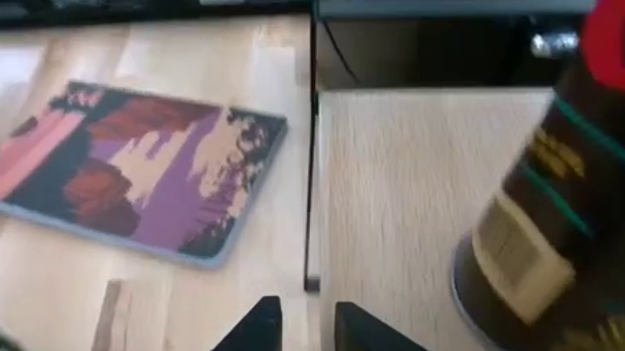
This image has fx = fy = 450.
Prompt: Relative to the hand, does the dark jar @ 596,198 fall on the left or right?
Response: right

